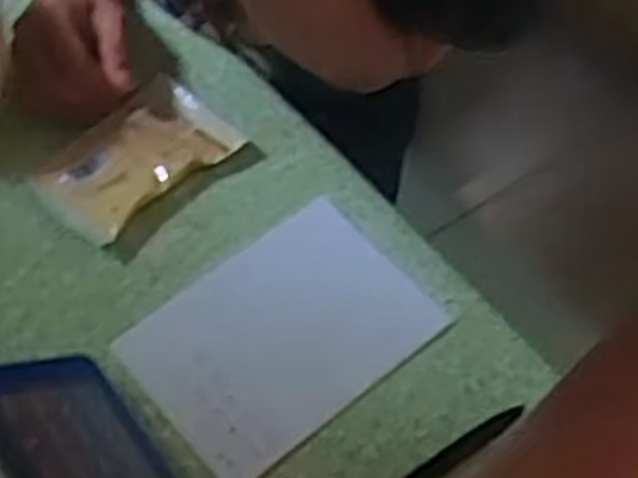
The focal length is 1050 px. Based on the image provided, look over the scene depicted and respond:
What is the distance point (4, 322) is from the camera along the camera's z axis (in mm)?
573

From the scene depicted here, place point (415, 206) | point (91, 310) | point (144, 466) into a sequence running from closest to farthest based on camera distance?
point (144, 466) < point (91, 310) < point (415, 206)

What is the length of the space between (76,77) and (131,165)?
6.3cm

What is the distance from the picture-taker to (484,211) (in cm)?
159.7

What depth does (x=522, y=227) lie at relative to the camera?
5.252 ft

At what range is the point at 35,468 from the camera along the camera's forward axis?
0.453 metres

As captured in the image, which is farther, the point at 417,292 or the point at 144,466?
the point at 417,292

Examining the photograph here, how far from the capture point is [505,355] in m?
0.612

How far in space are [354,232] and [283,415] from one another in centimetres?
12.8

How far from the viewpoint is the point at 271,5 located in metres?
0.576

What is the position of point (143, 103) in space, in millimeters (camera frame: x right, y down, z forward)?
(-111, -86, 655)

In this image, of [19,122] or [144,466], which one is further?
[19,122]

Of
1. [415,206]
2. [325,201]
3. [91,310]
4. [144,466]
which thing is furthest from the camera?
[415,206]

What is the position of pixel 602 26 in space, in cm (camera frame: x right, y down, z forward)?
(38.5, -29.6, 151.7)

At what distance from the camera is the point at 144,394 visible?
566mm

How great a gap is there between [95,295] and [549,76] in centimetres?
112.4

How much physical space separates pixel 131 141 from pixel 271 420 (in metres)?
0.194

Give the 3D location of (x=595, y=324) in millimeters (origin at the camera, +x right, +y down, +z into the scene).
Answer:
(392, 120, 1622)

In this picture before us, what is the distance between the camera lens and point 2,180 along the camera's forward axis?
62.1cm

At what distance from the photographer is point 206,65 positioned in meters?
0.694

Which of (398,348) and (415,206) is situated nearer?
(398,348)

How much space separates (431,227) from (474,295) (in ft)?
3.469

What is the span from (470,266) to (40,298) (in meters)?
1.089
